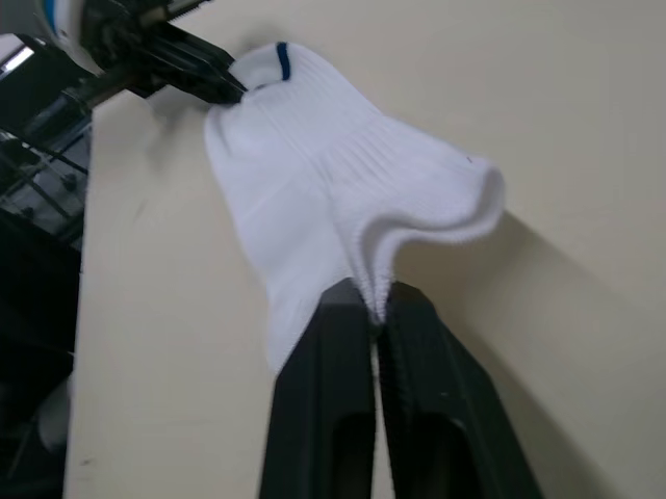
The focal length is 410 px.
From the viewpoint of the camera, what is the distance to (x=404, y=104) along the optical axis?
17.6 cm

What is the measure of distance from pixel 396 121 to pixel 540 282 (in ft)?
0.29

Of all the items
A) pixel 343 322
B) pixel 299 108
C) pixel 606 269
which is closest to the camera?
pixel 343 322

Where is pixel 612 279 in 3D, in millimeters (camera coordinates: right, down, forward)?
(72, 8, 102)

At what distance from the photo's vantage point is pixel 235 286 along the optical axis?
169 millimetres

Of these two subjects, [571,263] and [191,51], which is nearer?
[571,263]

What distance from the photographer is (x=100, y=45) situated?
9.17 inches

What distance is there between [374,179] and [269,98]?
108 millimetres

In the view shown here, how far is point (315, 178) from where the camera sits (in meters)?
0.16

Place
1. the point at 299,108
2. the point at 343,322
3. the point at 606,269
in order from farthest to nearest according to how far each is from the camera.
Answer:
1. the point at 299,108
2. the point at 606,269
3. the point at 343,322

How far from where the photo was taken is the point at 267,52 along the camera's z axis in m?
0.23

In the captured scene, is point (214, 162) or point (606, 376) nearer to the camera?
point (606, 376)

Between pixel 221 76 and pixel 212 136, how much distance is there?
35 millimetres

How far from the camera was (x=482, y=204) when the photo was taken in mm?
113

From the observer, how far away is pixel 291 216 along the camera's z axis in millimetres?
162

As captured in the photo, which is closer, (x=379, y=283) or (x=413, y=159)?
(x=379, y=283)

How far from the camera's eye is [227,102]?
0.24m

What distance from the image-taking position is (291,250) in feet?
0.50

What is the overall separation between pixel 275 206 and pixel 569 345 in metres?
0.12

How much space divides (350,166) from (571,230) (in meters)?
0.08

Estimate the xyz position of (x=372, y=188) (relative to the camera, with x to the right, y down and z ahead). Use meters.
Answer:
(0.014, -0.020, 0.136)

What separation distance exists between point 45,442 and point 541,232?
14.21 inches

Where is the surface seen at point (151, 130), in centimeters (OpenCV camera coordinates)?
(-12.6, -8.3, 28.4)
